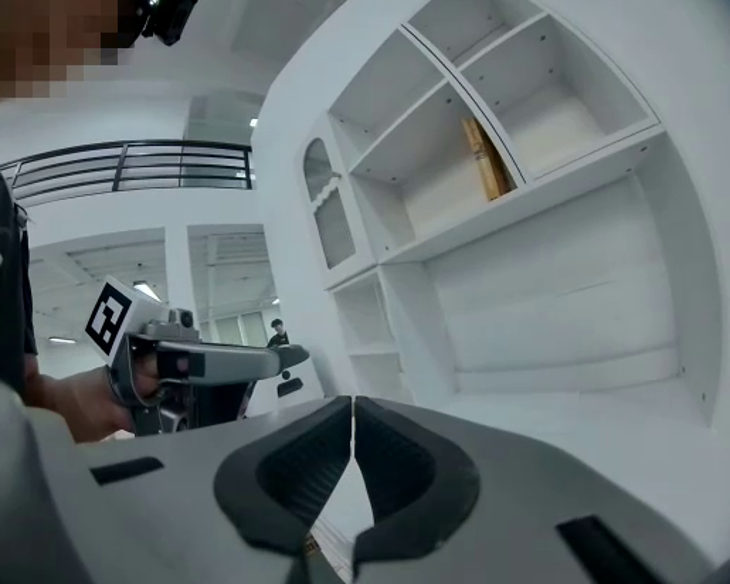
Q: What's the camera's distance to point <251, 450>?
A: about 5.3 cm
Q: Say the depth of point <197, 126>.
A: about 239.9 cm
Q: Estimate the distance between the camera and point <458, 394>.
A: about 69.2 cm
Q: How far off is point <372, 448> from whoever took this picture?
A: about 8.4 cm
Q: the depth at point <299, 247>?
A: about 155.6 cm
Q: Point <292, 350> is how far from the camera?
A: about 128.7 cm
Q: I want to know how far point <437, 325> is from the camera.
A: about 73.4 cm
